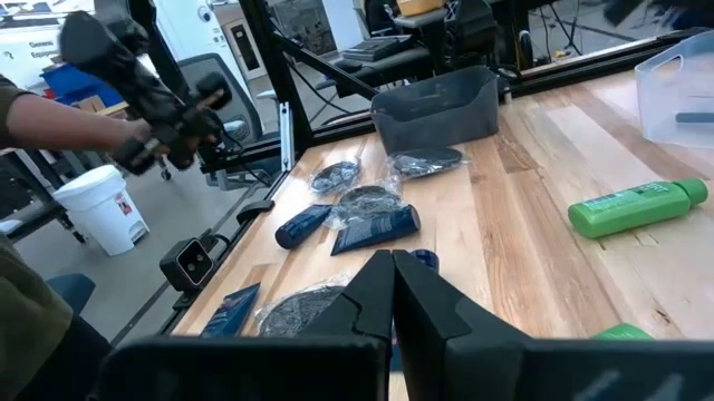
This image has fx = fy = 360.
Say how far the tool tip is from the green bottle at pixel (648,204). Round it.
29 centimetres
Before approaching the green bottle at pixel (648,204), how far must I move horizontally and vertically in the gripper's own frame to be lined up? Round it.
right 23 centimetres and down 5 centimetres
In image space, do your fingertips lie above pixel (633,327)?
yes
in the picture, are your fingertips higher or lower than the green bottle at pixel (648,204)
lower
